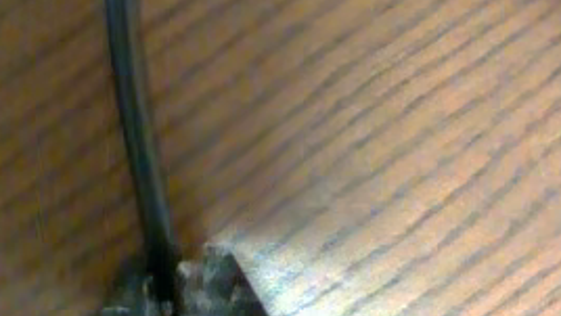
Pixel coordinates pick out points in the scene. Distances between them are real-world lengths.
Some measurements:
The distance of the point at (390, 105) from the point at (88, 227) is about 50mm.
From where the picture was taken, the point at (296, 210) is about 109mm away.
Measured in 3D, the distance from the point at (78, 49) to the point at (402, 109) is 51mm.
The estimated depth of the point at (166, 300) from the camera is 103mm.
